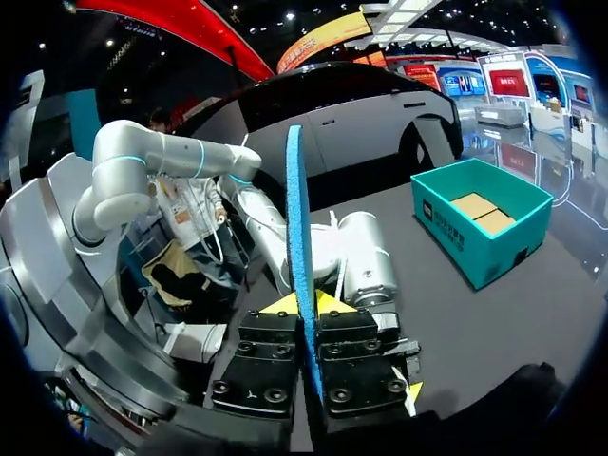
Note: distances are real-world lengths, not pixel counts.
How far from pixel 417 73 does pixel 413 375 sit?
707.9 centimetres

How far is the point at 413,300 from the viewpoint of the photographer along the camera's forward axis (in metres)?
0.361

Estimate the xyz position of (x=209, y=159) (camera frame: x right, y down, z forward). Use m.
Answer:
(-0.242, -0.151, 0.447)

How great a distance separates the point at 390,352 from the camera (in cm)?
23.0

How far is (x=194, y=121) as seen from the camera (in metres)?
2.279

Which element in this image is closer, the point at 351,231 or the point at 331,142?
the point at 351,231

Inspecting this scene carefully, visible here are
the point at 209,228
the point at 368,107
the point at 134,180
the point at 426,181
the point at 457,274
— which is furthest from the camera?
the point at 368,107

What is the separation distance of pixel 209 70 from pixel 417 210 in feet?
21.608

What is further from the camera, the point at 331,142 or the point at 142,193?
the point at 331,142

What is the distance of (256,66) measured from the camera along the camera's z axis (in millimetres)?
4643

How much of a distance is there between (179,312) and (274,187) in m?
1.848

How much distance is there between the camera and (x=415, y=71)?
4.278 metres

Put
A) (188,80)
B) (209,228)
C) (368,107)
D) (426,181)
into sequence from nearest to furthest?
1. (426,181)
2. (209,228)
3. (368,107)
4. (188,80)

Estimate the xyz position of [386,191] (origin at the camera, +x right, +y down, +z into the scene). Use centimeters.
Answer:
(36.0, -12.7, 85.3)

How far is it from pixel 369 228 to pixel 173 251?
2038mm

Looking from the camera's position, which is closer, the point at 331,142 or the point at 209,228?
the point at 209,228

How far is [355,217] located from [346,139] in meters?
2.144

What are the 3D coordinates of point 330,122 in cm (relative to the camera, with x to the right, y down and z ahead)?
(28.4, -115.8, 218.9)

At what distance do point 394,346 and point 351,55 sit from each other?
659.0cm

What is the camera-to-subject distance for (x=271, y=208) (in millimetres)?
518

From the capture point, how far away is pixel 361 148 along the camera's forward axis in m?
2.333

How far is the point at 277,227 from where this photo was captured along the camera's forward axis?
467 mm

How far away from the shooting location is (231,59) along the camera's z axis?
14.644ft
